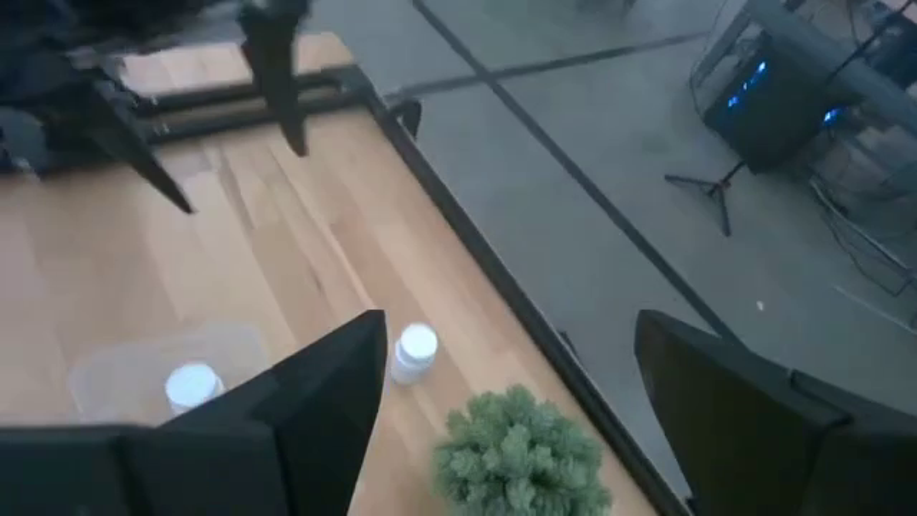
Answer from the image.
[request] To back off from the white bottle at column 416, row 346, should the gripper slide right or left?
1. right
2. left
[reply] 1
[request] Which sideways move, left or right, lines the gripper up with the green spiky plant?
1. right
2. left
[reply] 1
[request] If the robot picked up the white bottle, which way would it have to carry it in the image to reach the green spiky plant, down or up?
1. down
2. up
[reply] 1
